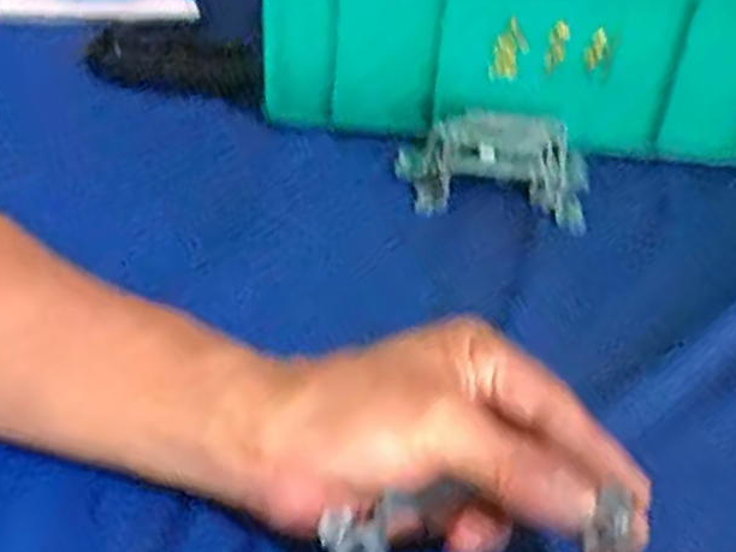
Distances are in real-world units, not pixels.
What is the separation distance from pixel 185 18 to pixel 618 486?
23.16 inches

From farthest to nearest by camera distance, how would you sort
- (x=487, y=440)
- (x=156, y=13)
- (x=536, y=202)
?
1. (x=156, y=13)
2. (x=536, y=202)
3. (x=487, y=440)

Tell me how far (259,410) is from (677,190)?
39.6 cm

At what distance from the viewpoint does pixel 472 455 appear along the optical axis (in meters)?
0.296

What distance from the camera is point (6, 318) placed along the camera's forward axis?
356 mm

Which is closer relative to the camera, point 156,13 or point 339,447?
point 339,447

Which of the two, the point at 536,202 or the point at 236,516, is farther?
the point at 536,202

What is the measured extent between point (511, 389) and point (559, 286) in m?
0.242

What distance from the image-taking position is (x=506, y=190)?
1.807ft

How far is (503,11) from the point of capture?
592 millimetres

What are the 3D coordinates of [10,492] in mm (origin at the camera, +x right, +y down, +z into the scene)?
(-136, 83, 353)

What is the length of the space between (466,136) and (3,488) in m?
0.334

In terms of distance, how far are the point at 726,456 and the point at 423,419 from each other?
41.4cm

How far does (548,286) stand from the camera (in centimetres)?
54.0

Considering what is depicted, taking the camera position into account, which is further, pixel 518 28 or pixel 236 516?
pixel 518 28

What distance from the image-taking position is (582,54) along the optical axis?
1.947 feet

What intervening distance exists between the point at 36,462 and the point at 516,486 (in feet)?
0.621

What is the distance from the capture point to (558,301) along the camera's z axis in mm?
546

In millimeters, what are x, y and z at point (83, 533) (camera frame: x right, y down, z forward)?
(-105, 96, 341)

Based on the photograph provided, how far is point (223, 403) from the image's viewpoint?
12.55 inches

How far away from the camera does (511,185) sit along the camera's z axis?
1.810 feet

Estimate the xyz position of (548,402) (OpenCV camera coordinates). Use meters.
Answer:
(0.064, 0.045, 0.310)

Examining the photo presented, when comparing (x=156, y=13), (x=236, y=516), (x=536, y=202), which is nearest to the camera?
(x=236, y=516)
